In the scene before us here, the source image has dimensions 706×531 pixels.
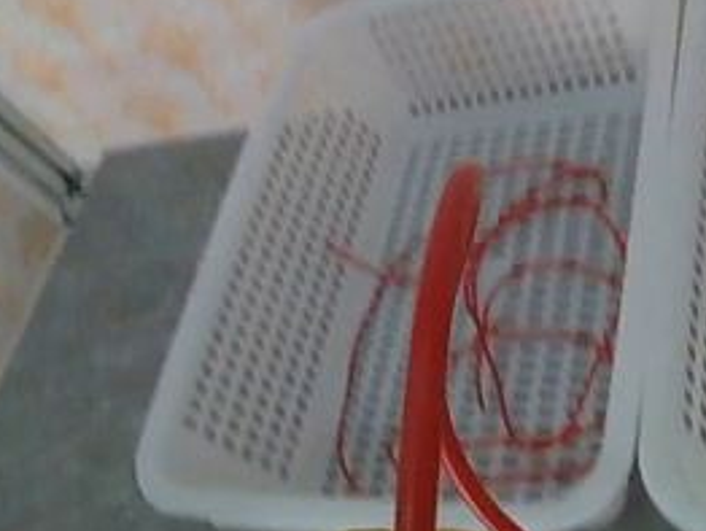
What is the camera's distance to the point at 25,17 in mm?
802

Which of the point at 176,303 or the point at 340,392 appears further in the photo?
the point at 176,303

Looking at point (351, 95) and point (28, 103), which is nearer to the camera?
point (351, 95)

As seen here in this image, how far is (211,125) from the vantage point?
2.835 ft

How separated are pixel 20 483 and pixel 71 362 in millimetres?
93

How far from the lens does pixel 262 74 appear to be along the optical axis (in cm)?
79.1

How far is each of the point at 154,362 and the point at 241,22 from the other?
24.6 centimetres

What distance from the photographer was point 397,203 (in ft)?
2.312

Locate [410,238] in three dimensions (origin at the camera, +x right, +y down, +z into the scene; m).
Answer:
(0.038, -0.018, 0.680)

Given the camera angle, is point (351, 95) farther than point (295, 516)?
Yes

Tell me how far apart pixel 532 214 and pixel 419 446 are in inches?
22.10

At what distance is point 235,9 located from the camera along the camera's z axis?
28.97 inches

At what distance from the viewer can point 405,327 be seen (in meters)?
0.643

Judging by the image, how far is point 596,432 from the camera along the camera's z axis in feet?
1.780

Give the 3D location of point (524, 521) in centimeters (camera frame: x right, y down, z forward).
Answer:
(6.9, 10.3, 42.8)

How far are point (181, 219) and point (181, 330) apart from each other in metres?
0.244

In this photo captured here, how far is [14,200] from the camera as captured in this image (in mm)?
947

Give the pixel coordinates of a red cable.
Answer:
[429,362]
